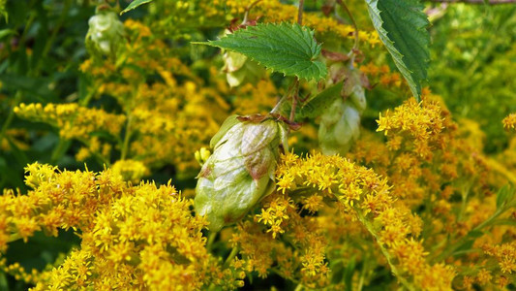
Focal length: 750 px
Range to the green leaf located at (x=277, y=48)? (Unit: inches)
Close to 9.4 in.
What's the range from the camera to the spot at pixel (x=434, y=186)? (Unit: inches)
11.2 in, roughly.
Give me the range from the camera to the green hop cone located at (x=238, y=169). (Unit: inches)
Its depth is about 9.0 in.
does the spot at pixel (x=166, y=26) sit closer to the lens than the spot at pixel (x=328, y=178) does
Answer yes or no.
no
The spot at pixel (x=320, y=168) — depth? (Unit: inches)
It's roughly 8.9 in from the lens.
